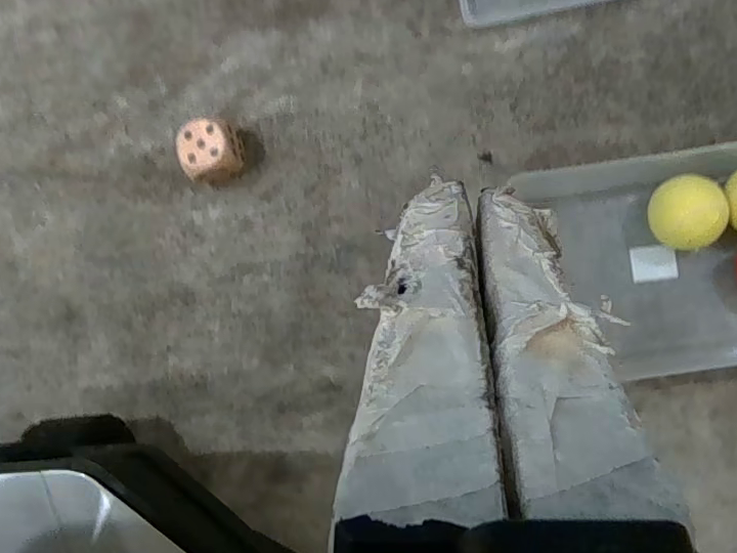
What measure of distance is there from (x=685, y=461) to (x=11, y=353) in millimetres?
649

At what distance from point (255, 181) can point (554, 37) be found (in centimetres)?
32.2

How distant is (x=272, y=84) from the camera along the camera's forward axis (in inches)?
25.84

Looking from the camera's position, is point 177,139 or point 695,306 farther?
point 177,139

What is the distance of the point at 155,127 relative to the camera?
0.672m

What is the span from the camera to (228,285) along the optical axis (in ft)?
2.135

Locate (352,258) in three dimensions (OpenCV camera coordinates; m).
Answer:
(-0.015, -0.017, 0.634)

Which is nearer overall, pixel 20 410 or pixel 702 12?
pixel 702 12

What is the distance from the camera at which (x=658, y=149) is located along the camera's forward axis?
0.595 meters

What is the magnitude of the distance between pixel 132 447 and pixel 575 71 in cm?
49.5

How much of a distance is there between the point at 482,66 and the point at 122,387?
18.39 inches

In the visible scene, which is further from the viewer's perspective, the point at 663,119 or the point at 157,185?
the point at 157,185

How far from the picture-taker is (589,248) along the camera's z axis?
1.946 ft

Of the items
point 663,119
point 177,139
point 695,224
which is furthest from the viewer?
point 177,139

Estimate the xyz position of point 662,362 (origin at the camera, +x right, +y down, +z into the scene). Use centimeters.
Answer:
(26.4, 7.7, 57.9)

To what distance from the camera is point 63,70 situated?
69.0 centimetres

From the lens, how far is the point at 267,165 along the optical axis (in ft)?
2.138

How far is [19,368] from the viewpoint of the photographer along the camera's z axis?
26.67 inches

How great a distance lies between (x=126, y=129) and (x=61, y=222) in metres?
0.113

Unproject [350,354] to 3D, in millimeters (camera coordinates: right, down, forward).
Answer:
(-17, 74, 630)

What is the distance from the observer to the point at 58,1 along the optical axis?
69.6 cm

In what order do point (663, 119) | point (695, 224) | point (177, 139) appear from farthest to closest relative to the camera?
1. point (177, 139)
2. point (663, 119)
3. point (695, 224)

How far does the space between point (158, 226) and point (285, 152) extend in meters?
0.145
